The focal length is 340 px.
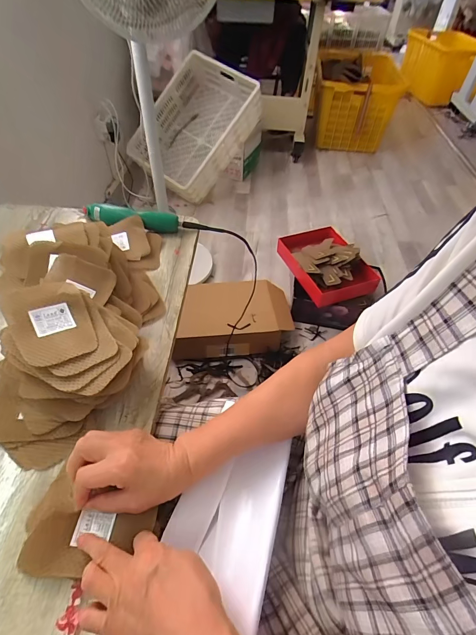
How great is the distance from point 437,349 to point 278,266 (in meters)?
1.294

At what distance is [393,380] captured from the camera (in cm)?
26.2

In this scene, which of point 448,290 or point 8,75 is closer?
point 448,290

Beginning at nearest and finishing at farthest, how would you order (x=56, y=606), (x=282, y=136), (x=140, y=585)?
(x=140, y=585) → (x=56, y=606) → (x=282, y=136)

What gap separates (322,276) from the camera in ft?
3.834

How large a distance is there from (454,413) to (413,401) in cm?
2.8

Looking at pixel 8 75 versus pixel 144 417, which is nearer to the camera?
pixel 144 417

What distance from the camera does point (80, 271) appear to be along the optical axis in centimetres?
53.0

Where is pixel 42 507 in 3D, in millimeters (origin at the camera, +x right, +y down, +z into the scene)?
(-211, 205, 363)

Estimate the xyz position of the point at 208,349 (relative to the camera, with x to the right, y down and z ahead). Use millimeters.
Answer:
(-98, 106, 1129)

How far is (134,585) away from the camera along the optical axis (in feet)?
0.957

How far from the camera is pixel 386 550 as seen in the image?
0.693 feet

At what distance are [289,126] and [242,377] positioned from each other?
5.998 ft

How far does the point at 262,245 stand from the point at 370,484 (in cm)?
146.8

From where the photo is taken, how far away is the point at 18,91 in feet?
4.091

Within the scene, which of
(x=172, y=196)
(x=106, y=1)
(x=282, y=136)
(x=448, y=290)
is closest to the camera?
(x=448, y=290)

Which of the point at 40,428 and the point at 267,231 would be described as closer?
the point at 40,428

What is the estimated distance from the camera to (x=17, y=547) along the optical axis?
361mm

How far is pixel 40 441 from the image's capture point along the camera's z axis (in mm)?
425

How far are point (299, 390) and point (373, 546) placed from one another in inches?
7.42

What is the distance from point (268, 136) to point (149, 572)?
7.770 ft

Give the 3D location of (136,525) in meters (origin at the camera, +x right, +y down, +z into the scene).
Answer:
(-0.114, 0.232, 0.377)

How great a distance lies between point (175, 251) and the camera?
0.694 m
